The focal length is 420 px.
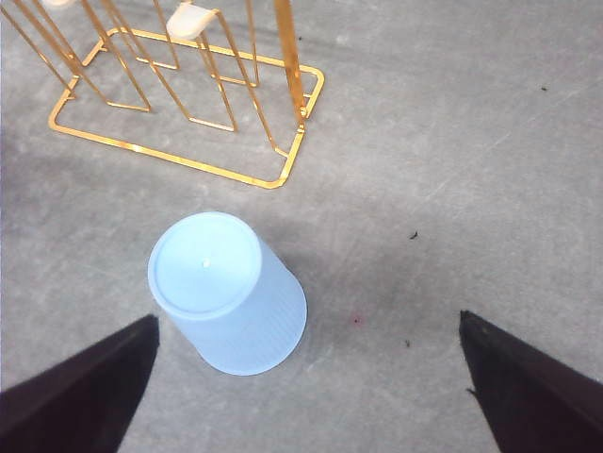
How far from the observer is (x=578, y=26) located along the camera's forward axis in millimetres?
397

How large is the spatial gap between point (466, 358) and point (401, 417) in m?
0.189

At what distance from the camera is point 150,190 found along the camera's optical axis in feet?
1.160

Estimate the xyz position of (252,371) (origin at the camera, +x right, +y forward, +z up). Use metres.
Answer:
(-0.038, 0.284, -0.097)

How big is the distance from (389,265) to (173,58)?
283 mm

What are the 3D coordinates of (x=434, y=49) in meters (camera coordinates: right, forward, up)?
(0.116, 0.396, 0.163)

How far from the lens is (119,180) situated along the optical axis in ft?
1.180

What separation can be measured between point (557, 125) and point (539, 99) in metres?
0.028

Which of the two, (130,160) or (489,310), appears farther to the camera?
(130,160)

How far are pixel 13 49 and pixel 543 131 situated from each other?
512 mm

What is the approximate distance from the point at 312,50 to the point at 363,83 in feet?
0.207

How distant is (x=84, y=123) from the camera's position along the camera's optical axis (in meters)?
0.388

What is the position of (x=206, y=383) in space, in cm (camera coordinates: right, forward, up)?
(-6.9, 28.8, -10.6)

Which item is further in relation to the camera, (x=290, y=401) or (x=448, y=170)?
(x=448, y=170)

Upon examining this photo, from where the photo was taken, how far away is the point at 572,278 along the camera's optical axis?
30.1 centimetres

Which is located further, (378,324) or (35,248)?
(35,248)

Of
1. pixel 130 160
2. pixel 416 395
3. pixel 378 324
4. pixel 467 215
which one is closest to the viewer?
pixel 416 395

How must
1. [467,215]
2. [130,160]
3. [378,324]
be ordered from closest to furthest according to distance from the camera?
[378,324], [467,215], [130,160]

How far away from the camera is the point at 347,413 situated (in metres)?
0.274

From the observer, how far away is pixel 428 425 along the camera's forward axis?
10.57 inches

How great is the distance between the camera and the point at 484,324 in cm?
11.5

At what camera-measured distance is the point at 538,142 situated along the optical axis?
34.8 centimetres

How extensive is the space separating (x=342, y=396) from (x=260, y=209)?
0.494 feet
